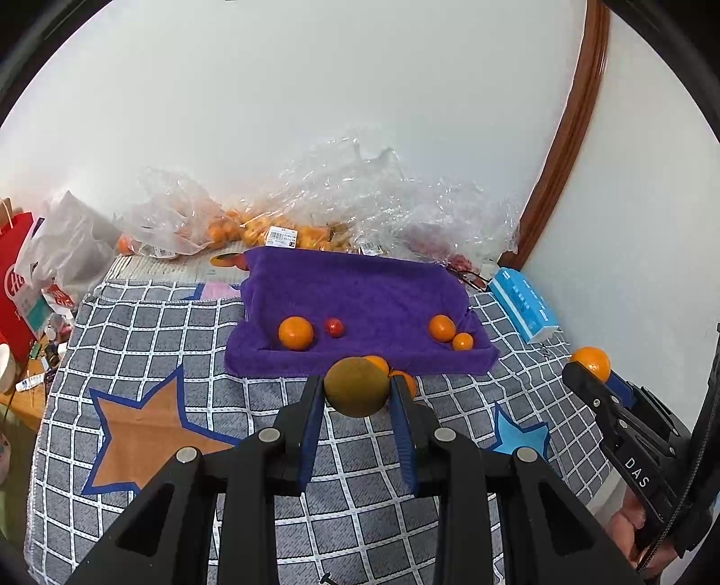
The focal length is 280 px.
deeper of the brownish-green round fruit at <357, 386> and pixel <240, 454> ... The brownish-green round fruit at <357, 386>
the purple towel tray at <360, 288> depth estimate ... 45 cm
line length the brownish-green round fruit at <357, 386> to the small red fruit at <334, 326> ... 24 cm
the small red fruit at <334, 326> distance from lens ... 35 cm
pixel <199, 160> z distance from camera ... 40 cm
